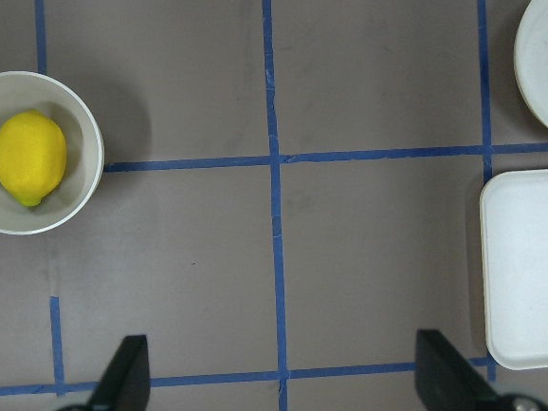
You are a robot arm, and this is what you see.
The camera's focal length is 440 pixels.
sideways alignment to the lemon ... 22 cm left
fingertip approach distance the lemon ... 26 cm
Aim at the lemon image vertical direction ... up
